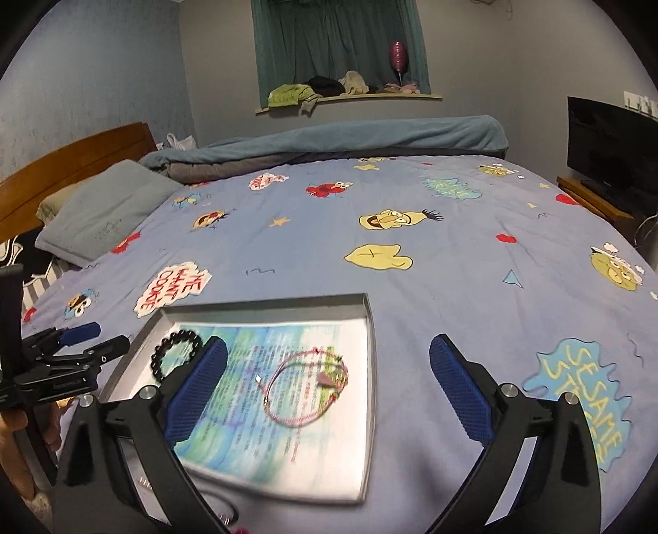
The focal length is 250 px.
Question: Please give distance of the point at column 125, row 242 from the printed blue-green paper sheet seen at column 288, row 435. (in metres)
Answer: 0.759 meters

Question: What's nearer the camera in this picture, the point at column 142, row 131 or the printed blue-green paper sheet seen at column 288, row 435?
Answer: the printed blue-green paper sheet seen at column 288, row 435

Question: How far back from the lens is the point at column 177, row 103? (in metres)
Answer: 1.584 meters

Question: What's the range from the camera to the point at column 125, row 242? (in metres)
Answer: 0.599 meters

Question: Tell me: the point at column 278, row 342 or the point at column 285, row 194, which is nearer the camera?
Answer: the point at column 278, row 342

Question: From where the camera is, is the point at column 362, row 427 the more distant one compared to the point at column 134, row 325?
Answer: no

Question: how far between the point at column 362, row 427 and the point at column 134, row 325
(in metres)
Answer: 0.371 meters

